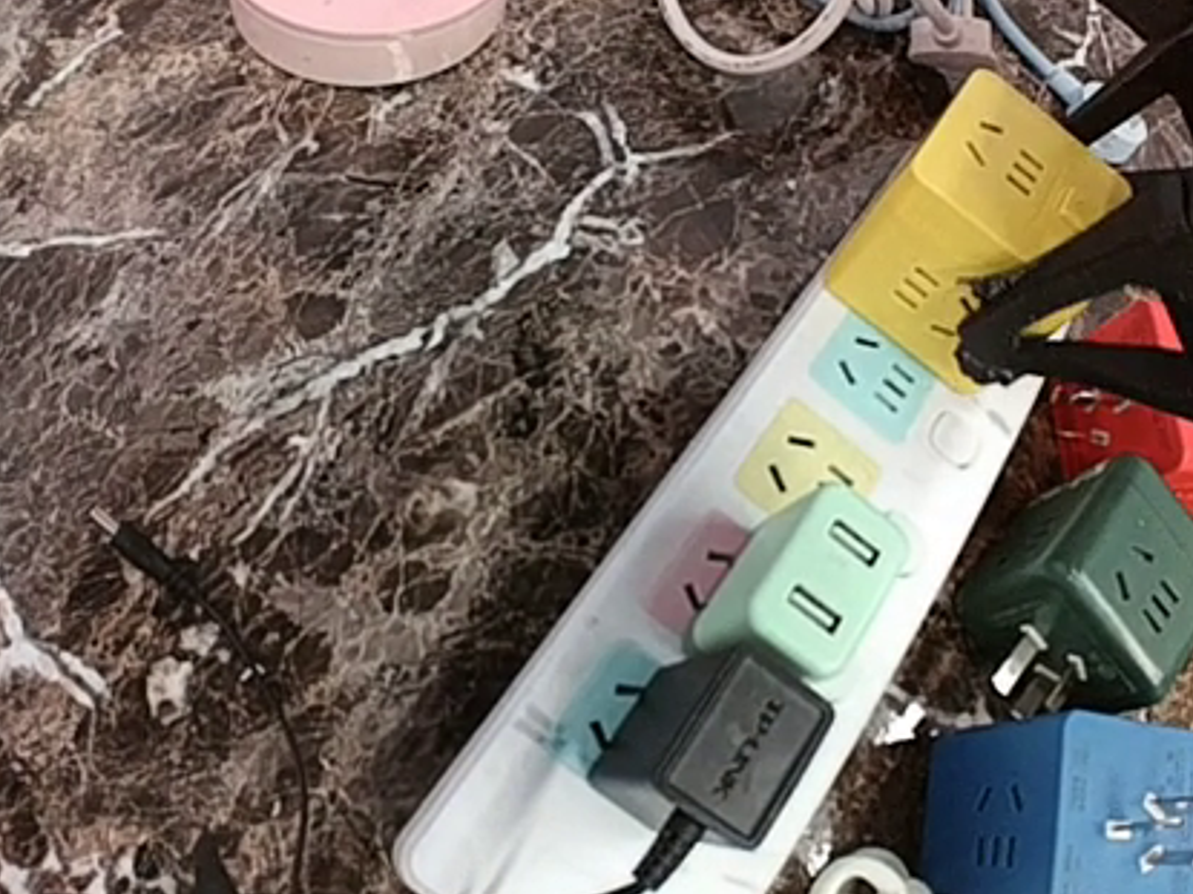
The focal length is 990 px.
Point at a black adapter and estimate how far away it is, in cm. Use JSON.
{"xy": [714, 748], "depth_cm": 18.0}
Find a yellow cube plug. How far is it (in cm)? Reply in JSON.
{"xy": [973, 199], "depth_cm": 23.6}
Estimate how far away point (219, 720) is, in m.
0.23
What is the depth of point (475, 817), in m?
0.21
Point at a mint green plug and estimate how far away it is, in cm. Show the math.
Position in the image: (812, 582)
Opposite edges: (741, 549), (866, 637)
Apparent size = √((866 − 741)² + (637 − 549)²) = 153 px
Real size ≈ 3.3 cm
Depth = focal length × real size / apparent size = 990 × 3.3 / 153 = 21.4 cm
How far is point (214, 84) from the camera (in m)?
0.28
